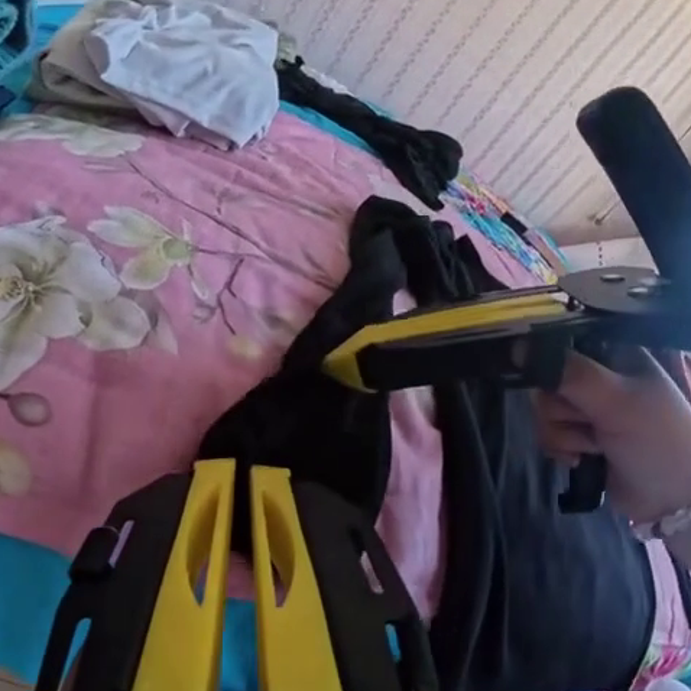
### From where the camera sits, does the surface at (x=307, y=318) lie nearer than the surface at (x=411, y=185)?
yes

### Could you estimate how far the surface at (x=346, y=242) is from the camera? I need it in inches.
15.6 inches

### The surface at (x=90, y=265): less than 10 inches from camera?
yes

